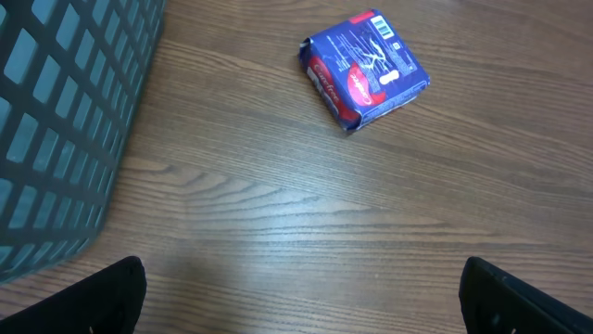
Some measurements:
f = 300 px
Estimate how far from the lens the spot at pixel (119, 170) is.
34.0 cm or so.
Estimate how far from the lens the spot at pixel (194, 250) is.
33.6 cm or so.
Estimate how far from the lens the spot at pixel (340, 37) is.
36.6 cm or so.
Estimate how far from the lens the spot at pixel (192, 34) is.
39.7 cm or so.
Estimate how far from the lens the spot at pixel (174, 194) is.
34.6 cm or so.
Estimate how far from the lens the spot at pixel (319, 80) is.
38.2 cm or so.
